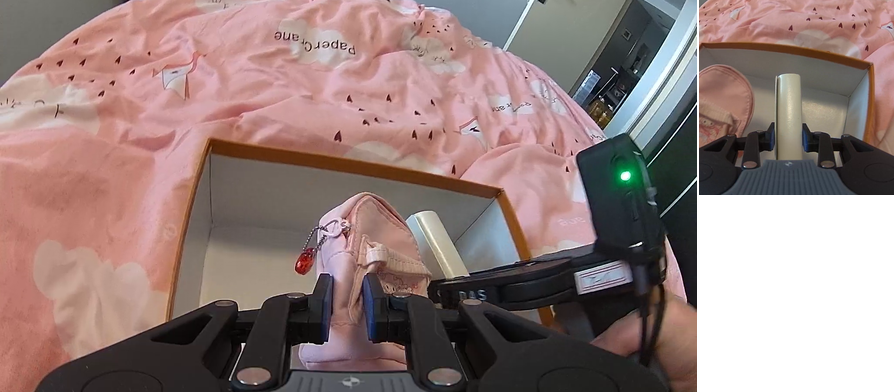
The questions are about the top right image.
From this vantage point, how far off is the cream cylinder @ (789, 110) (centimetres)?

12.6 cm

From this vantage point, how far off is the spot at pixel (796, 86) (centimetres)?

13.5 cm

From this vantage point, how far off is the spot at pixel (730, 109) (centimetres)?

12.0 cm

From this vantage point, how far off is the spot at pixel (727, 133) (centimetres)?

11.3 cm

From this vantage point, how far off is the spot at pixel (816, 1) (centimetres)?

35.7 cm

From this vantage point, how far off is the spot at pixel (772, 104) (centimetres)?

25.8 cm

